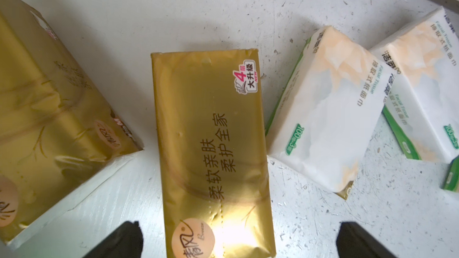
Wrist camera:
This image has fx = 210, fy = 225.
Which is the closer one to the gripper tips, the white tissue pack at pixel (323, 120) or the gold tissue pack at pixel (219, 233)?
The gold tissue pack
